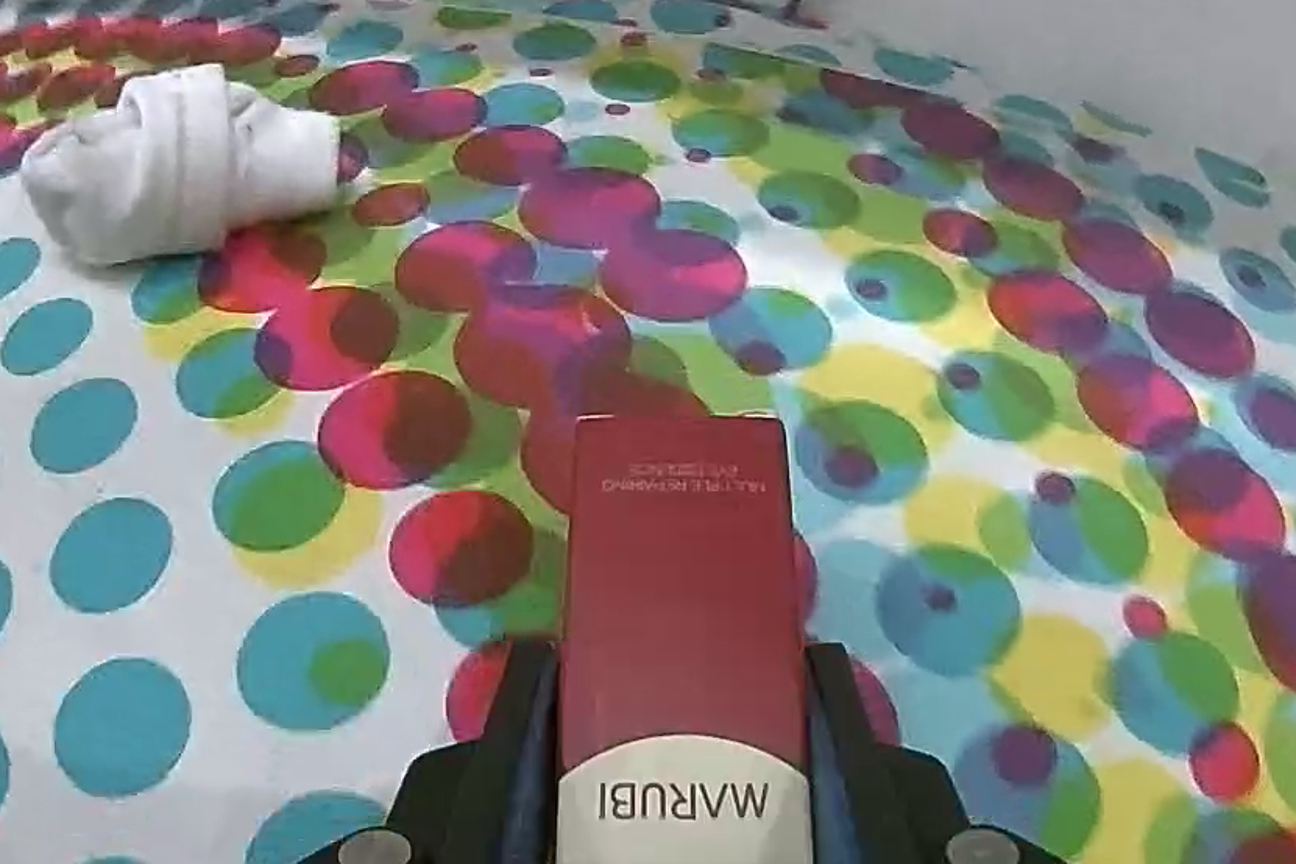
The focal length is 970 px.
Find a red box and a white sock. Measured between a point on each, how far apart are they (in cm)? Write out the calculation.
Red box: pixel (683, 722), depth ≈ 10.0 cm
White sock: pixel (191, 159), depth ≈ 18.1 cm
Offset in the image plane ≈ 13.7 cm
Depth offset = 18.1 - 10.0 = 8.1 cm
Total distance = √(offset in the image plane² + depth offset²) = √(13.7² + 8.1²) = 15.9 cm
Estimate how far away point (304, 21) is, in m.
0.27
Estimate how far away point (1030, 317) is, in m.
0.20
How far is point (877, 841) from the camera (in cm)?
7.8
